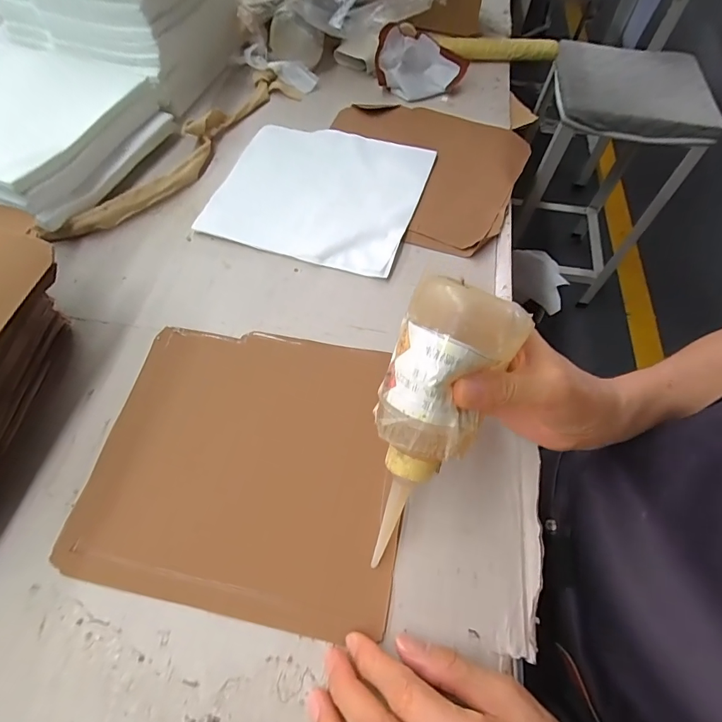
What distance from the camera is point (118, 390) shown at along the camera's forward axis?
33.4 cm

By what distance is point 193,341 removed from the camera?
0.354 meters

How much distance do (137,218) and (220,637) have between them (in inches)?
15.46

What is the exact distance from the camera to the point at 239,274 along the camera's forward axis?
39.2 cm

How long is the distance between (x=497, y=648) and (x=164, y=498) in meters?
0.236

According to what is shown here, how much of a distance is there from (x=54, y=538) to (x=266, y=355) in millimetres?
190

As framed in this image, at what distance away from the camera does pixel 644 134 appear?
0.895 meters

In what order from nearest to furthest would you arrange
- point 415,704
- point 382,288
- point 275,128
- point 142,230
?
point 415,704 < point 382,288 < point 142,230 < point 275,128

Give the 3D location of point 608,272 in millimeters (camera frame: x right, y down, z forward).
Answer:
(732, -262, 1239)

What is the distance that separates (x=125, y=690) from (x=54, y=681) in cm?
4.3

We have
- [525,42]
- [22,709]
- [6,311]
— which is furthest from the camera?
[525,42]

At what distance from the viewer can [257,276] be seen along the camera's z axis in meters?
0.393

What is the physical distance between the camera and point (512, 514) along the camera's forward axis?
281 millimetres

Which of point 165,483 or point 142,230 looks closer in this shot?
point 165,483

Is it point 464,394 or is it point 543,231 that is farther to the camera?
point 543,231

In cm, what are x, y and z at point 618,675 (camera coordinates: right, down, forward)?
(15.4, 18.8, 25.0)

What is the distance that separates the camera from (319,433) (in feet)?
1.052

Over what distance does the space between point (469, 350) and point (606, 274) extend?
4.166 ft

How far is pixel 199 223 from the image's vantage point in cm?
41.8

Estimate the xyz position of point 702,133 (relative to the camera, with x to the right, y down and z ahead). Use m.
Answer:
(0.720, -0.480, 0.884)

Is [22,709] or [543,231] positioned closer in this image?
[22,709]

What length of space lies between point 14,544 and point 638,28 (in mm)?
2172

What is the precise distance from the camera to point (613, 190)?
132.8cm
